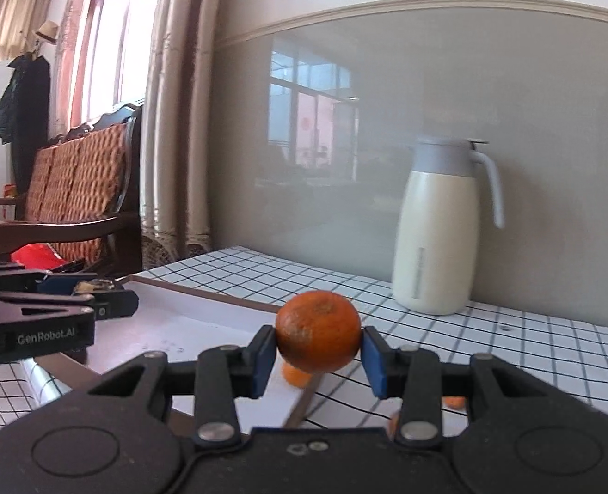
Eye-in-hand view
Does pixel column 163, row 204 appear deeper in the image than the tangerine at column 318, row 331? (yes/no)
yes
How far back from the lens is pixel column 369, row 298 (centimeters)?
~56.2 centimeters
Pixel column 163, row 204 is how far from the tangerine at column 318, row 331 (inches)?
~30.5 inches
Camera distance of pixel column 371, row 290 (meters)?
~0.597 meters
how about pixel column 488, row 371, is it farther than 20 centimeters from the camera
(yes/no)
no
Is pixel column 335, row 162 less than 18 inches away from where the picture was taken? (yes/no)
no
